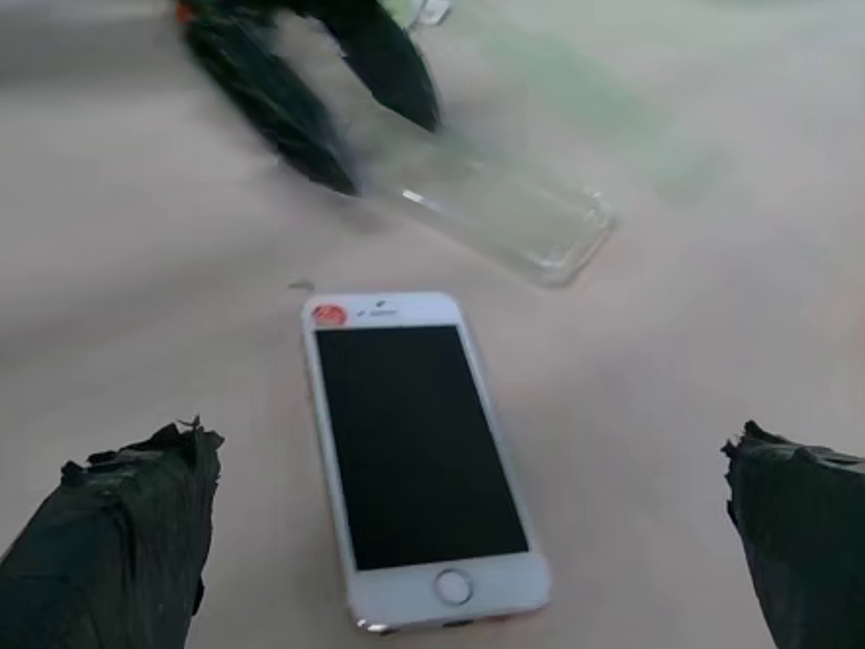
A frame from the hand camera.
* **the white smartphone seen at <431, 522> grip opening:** 5.5 cm
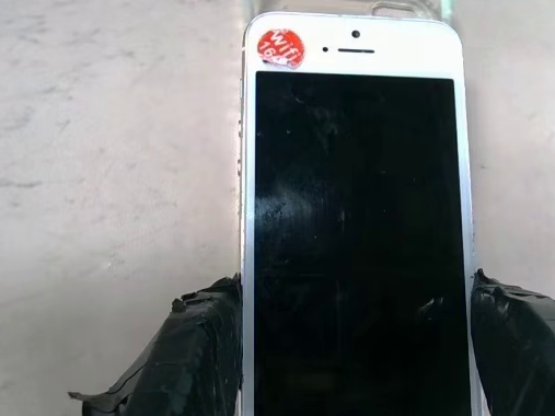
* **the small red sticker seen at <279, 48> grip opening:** 1.1 cm
